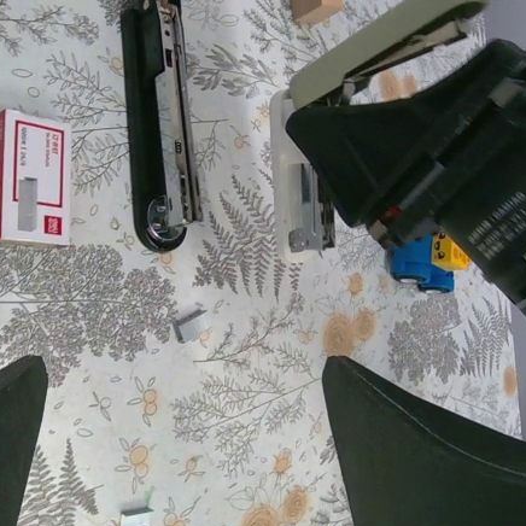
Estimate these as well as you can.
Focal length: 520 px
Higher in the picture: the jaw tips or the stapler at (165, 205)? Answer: the stapler at (165, 205)
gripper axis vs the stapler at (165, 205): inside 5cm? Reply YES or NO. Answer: NO
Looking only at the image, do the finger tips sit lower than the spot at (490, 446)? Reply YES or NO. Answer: NO
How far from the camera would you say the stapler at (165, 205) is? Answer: approx. 32.0cm
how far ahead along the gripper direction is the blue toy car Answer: approx. 24.9cm
